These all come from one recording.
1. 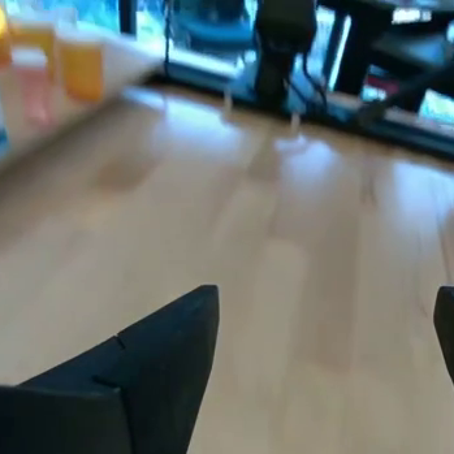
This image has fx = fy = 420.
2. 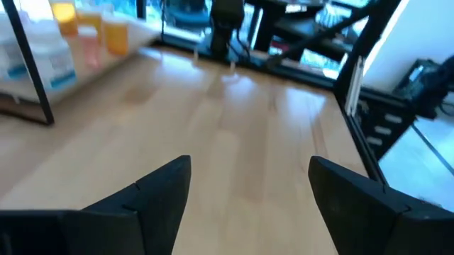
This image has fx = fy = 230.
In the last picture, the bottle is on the left.
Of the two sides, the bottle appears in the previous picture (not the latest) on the left.
